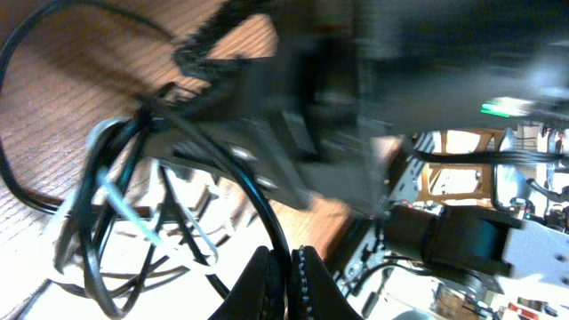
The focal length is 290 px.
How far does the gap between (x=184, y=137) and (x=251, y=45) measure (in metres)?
0.160

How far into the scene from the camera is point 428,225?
34.1cm

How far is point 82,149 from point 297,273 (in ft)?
0.512

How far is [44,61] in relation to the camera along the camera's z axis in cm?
15.1

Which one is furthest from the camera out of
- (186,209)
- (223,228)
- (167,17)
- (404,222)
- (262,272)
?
(404,222)

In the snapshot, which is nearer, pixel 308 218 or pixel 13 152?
pixel 13 152

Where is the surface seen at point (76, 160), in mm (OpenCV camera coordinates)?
(-122, 0, 166)

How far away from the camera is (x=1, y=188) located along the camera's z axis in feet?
0.479

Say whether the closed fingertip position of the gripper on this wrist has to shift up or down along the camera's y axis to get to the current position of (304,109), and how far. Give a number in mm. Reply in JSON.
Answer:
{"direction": "up", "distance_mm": 47}

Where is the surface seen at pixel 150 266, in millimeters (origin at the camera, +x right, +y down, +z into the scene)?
(-98, 77, 208)

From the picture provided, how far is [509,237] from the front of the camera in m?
0.276

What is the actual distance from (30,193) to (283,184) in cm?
14.7

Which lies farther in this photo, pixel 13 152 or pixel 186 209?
pixel 186 209

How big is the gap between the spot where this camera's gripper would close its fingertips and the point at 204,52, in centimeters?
11.4

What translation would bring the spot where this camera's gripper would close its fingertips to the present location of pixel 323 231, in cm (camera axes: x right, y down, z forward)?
(4.5, 5.2, 25.1)

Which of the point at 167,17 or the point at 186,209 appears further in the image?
the point at 186,209

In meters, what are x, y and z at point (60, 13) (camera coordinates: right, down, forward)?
(-0.121, -0.078, 0.153)

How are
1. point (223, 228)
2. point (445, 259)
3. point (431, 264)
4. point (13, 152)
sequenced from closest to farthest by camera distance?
point (13, 152) → point (223, 228) → point (445, 259) → point (431, 264)

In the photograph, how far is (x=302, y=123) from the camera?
77mm

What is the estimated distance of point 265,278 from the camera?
7.4 centimetres

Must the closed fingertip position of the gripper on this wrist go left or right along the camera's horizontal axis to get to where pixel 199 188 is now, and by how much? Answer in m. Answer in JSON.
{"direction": "left", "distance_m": 0.067}

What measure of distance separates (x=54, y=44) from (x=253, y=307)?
176 millimetres

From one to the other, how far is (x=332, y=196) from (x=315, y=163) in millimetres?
20

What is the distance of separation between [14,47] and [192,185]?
125 millimetres

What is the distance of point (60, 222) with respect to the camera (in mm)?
164

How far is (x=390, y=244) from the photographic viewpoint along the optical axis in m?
0.368

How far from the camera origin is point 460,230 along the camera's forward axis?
0.304 m
